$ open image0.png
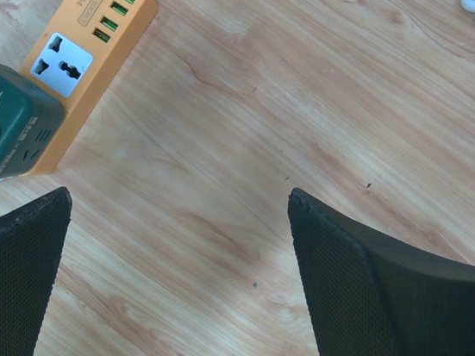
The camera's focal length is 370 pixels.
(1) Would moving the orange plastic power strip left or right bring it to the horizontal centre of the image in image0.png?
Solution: right
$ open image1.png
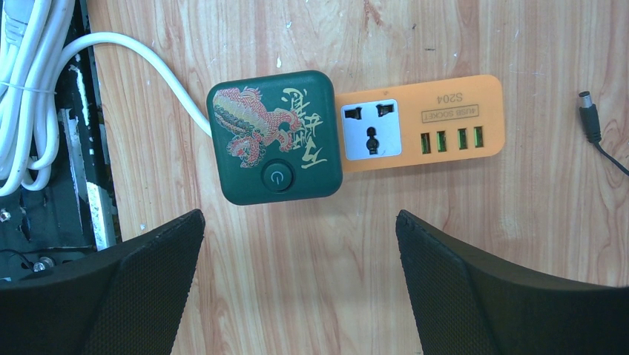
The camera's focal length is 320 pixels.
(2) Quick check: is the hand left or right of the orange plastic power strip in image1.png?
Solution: left
